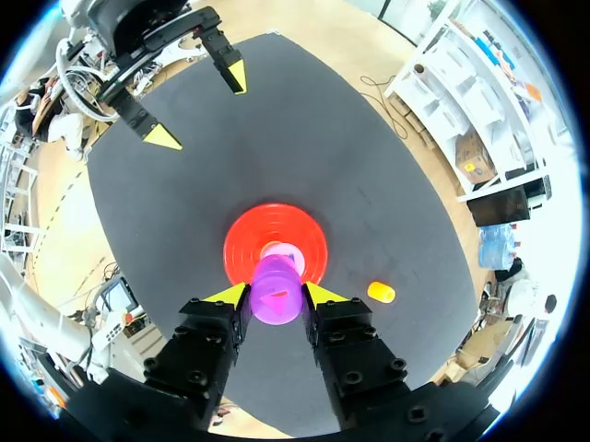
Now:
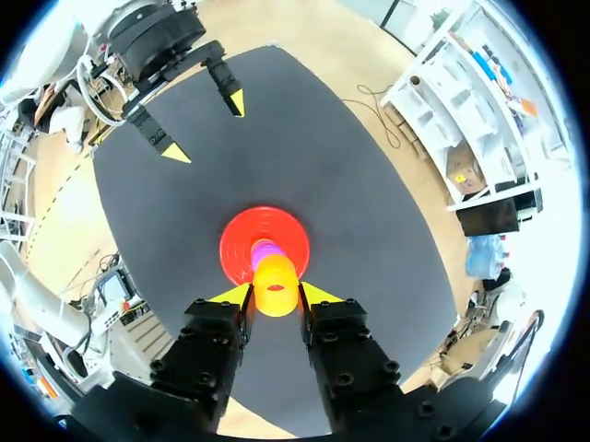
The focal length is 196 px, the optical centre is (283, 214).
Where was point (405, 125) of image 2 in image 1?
[411, 115]
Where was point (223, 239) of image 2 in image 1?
[227, 242]
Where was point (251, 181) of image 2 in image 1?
[257, 174]
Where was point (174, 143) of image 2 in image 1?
[160, 125]
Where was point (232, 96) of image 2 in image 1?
[231, 67]
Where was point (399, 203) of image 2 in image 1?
[419, 194]
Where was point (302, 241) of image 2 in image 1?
[319, 240]
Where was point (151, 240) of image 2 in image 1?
[149, 245]
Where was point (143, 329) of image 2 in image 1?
[146, 342]
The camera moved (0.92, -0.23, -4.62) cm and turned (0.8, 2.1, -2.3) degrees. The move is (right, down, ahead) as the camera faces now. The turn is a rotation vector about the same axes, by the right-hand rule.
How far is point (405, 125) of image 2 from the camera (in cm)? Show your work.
In image 1: (411, 115)
Lens distortion: too large to triangulate
Depth by eye ≈ 124.2 cm
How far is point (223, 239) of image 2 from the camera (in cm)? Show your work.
In image 1: (227, 242)
Lens distortion: small
Without the rotation = (227, 242) rotated by (-0.8, -2.1, 2.3) degrees = (218, 243)
Disparity in x = 218 - 223 = -5 px, too small to triangulate
Depth by eye ≈ 34.4 cm
